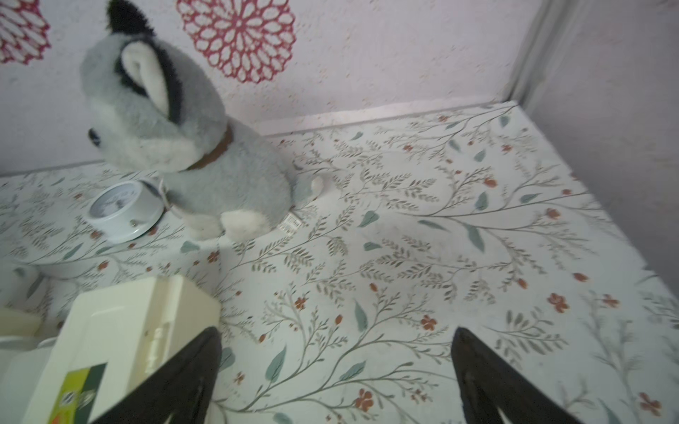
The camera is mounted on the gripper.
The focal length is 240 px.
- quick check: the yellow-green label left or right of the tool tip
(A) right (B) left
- (B) left
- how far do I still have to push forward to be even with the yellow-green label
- 0.027 m.
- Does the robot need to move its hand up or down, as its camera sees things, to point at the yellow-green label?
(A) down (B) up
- (A) down
